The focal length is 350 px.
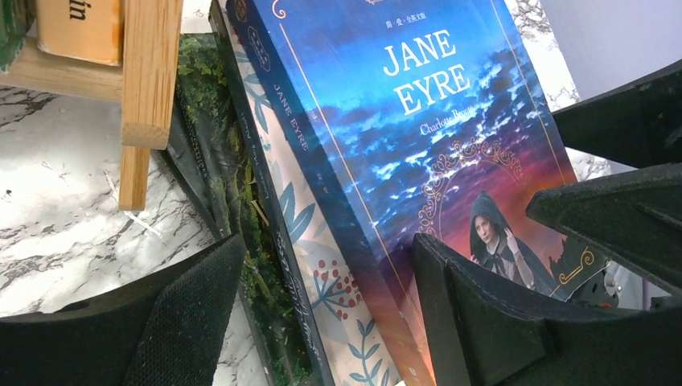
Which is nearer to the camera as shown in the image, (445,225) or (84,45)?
(84,45)

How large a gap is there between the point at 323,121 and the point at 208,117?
0.08 m

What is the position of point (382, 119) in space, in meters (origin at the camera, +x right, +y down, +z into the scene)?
(0.017, -0.034, 0.153)

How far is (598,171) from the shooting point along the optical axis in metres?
0.50

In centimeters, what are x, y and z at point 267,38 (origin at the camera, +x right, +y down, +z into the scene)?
(-3.0, -6.2, 13.4)

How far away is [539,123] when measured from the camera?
8.05 inches

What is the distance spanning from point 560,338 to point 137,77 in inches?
4.00

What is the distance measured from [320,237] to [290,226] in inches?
0.58

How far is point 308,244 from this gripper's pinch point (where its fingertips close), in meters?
0.01

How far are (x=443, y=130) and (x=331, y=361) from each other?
11.9cm

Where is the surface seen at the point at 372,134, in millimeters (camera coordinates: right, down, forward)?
(12, -27, 150)

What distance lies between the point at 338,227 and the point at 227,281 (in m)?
0.05

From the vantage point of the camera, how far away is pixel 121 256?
0.18m

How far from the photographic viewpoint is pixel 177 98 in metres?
0.18

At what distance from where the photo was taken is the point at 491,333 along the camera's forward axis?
0.241 ft

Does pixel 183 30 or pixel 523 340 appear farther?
pixel 183 30

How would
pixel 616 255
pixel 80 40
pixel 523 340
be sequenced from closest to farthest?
pixel 523 340 < pixel 80 40 < pixel 616 255

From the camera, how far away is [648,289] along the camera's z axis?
49.5 cm

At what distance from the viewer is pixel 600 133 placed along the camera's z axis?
0.20 metres

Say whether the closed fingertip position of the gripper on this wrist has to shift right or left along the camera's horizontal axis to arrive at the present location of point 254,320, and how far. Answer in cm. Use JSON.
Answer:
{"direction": "left", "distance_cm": 4.0}

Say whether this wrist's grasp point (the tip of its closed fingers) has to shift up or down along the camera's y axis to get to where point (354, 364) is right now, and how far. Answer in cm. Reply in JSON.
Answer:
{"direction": "down", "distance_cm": 5.7}

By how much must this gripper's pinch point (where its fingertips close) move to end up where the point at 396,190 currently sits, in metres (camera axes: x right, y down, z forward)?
(0.030, -0.021, 0.004)

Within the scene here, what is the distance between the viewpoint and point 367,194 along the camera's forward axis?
145 mm

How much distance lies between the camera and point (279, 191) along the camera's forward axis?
0.500 feet

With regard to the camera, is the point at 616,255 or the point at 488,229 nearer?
the point at 616,255

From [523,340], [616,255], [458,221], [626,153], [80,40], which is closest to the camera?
[523,340]

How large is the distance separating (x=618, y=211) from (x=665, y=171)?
20mm
